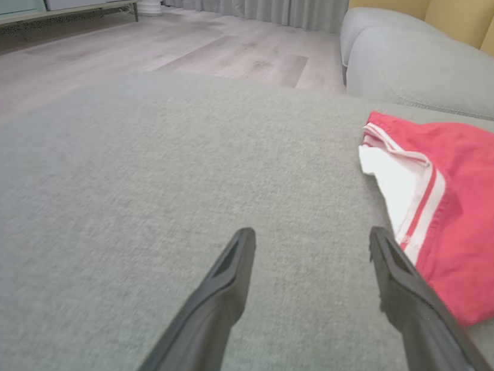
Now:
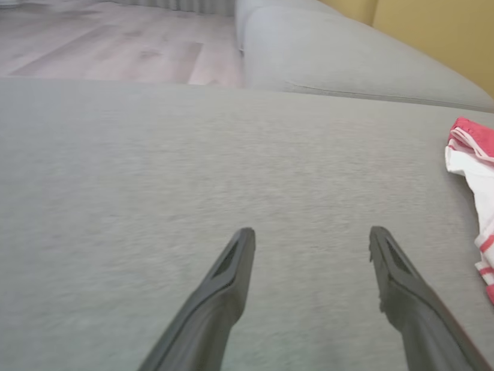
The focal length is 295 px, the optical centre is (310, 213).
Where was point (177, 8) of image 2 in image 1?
[287, 23]
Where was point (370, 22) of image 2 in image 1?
[478, 45]
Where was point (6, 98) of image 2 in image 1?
[204, 87]
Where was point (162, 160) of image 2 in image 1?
[330, 146]
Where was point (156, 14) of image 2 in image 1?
[269, 29]
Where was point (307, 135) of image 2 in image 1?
hidden
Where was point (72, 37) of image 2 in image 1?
[201, 44]
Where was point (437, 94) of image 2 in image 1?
out of view
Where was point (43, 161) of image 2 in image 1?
[248, 135]
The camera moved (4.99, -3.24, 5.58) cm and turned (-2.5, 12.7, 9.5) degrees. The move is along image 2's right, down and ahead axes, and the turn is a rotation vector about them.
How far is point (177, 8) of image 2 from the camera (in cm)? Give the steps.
Same point in image 1: (287, 23)
Lens distortion: too large to triangulate
Depth: about 286.7 cm
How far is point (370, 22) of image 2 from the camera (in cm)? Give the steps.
Same point in image 1: (478, 45)
Lens distortion: small
Without the rotation = (478, 45) rotated by (2.5, -12.7, -9.5) degrees = (375, 24)
Disparity in x = 375 - 370 = 5 px, too small to triangulate
Depth: about 147.2 cm
